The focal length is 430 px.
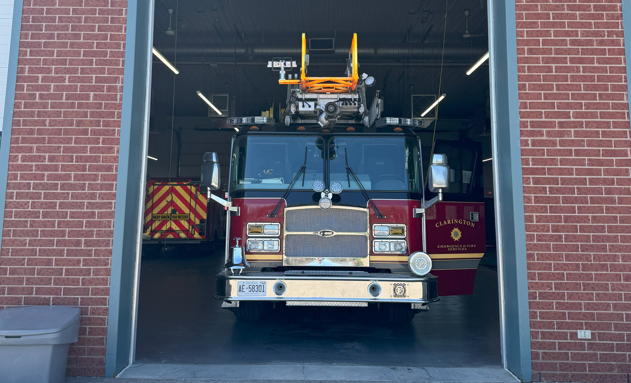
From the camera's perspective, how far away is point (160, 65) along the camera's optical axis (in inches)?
541

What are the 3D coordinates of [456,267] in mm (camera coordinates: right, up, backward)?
(2096, -1140, -6414)

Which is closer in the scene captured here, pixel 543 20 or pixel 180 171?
pixel 543 20

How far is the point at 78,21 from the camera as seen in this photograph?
163 inches

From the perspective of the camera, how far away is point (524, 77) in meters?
4.08

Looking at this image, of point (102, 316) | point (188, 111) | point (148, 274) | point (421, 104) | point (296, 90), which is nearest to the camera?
point (102, 316)

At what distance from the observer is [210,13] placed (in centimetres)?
1050

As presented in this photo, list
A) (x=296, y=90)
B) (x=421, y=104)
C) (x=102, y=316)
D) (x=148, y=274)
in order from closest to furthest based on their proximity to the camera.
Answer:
(x=102, y=316) < (x=296, y=90) < (x=148, y=274) < (x=421, y=104)

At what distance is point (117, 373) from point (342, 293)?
218 cm

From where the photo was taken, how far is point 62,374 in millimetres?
3529

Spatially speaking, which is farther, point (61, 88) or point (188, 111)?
point (188, 111)

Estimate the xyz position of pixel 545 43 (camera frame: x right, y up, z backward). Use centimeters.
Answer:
(221, 142, -412)

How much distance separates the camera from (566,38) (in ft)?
13.5

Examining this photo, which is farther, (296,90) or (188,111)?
(188,111)

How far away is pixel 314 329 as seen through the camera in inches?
231

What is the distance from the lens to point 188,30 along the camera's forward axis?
11516 millimetres

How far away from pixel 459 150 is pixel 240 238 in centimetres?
380

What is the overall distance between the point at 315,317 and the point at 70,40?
15.7ft

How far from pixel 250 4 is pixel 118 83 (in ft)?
21.5

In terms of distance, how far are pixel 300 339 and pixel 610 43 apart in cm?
460

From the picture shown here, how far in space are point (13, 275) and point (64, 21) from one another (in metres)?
2.43

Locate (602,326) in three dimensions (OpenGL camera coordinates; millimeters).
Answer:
(2555, -1204, -3836)

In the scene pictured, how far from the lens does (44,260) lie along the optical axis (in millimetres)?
3916
